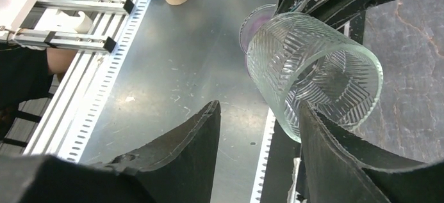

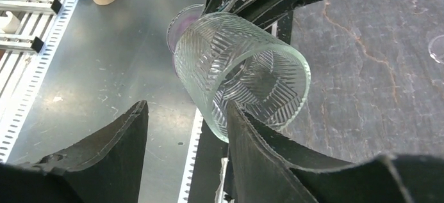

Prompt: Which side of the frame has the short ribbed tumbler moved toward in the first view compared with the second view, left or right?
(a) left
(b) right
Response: b

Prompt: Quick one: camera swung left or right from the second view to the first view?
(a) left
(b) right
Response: a

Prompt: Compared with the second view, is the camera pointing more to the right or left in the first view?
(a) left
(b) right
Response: a

